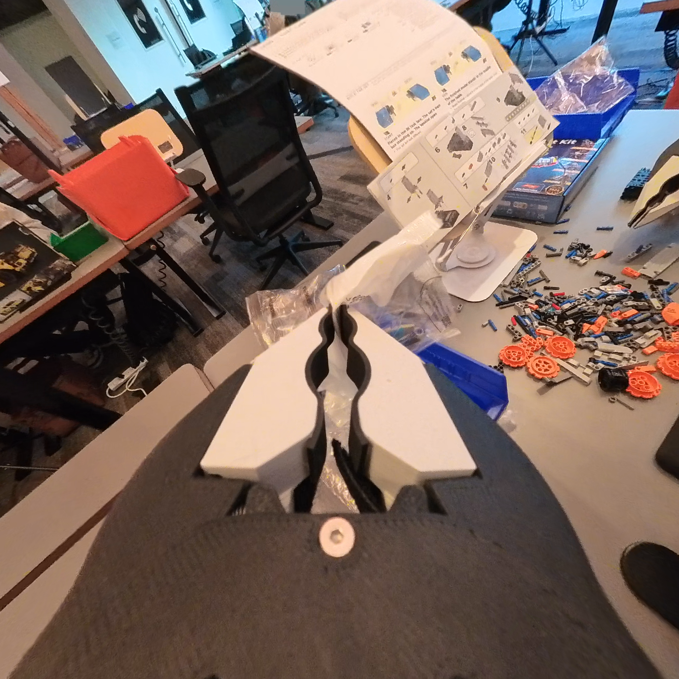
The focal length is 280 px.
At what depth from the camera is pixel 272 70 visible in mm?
1029

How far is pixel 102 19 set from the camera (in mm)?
4809

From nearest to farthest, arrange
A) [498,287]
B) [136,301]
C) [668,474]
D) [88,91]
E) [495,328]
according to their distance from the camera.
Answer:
[668,474] → [495,328] → [498,287] → [136,301] → [88,91]

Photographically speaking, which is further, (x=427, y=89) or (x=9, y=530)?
(x=9, y=530)

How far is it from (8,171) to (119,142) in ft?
11.089

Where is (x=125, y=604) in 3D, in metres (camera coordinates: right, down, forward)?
(-0.032, 0.039, 0.042)

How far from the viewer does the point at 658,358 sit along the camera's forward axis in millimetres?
396

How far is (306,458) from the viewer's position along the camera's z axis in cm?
7.0

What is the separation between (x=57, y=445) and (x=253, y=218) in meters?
1.764

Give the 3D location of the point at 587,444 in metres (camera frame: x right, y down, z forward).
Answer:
(0.318, 0.134, 0.365)

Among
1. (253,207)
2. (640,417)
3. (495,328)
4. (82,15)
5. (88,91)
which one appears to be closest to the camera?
(640,417)

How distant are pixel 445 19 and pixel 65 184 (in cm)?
154.0

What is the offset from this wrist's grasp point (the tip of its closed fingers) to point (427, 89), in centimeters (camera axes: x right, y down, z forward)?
(13.2, -35.9, 27.4)

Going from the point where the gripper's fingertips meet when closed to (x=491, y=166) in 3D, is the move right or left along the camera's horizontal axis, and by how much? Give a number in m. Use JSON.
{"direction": "right", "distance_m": 0.224}

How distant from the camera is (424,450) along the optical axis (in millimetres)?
68

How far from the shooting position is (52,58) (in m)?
4.646

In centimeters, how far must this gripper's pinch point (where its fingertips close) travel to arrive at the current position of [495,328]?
43.6

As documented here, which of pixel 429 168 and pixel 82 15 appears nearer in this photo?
pixel 429 168

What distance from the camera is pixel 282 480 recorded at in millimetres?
67

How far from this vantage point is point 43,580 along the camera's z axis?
0.443 meters

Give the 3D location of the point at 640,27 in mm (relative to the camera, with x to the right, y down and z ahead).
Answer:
(2656, -2746, 2509)

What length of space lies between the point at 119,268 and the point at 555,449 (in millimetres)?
3139

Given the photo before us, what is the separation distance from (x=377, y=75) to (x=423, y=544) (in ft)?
1.832

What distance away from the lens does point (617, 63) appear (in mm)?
2286

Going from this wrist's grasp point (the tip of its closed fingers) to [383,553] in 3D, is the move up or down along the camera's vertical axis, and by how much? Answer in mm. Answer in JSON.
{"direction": "down", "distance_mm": 51}

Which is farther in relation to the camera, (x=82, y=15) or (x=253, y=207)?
(x=82, y=15)

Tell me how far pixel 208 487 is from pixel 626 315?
603 mm
